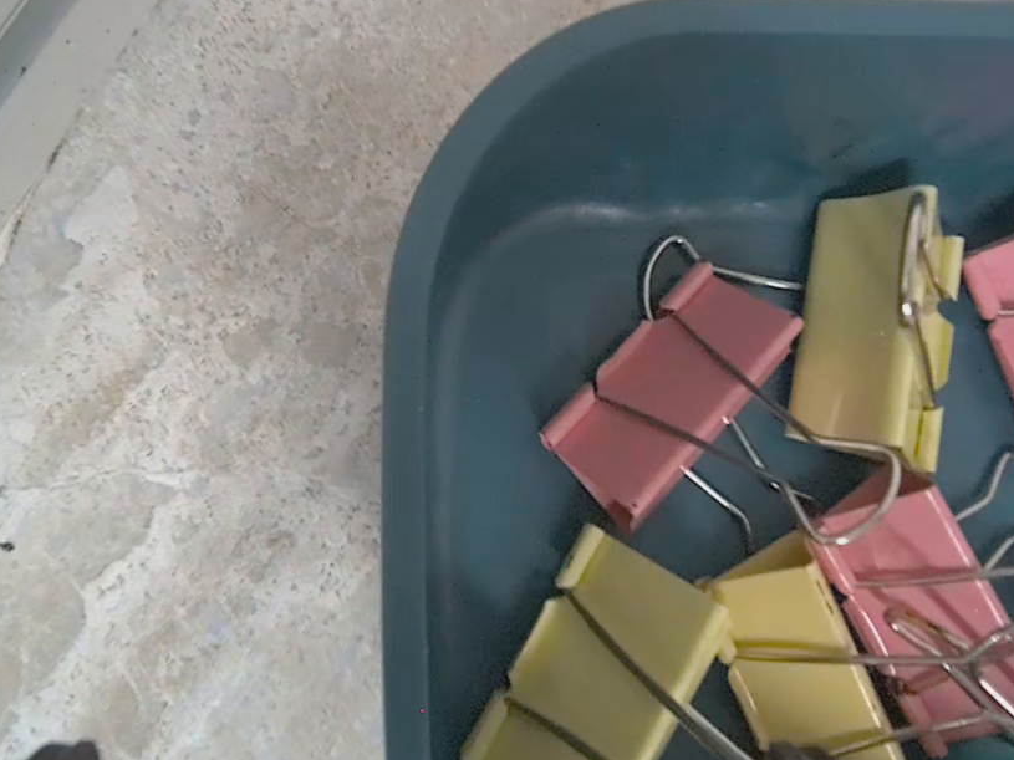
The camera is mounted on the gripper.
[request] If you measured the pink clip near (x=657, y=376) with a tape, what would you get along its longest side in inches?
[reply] 2.1 in
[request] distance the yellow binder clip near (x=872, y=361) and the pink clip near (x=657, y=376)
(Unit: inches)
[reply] 1.7 in
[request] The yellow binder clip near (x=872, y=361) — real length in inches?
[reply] 1.9 in
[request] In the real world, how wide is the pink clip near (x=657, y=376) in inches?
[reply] 1.0 in
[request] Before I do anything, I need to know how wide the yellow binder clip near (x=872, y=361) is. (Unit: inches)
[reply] 1.2 in
